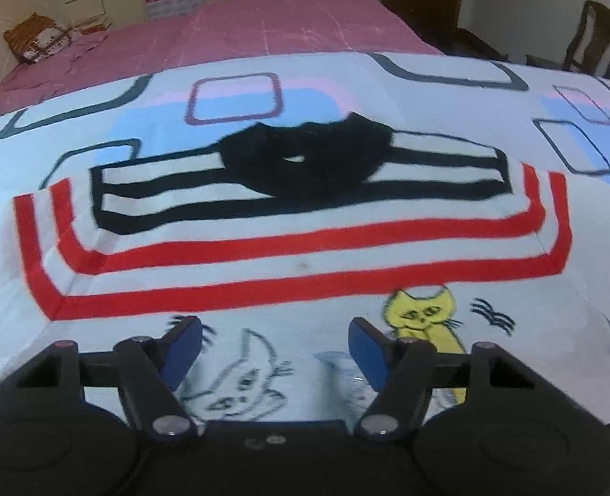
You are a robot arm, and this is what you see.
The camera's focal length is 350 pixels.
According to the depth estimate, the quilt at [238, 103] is 36 cm from the camera.
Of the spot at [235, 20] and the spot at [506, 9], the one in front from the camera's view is the spot at [235, 20].
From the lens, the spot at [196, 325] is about 12 cm away.
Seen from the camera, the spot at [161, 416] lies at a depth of 6 cm.
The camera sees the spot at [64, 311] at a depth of 20 cm.
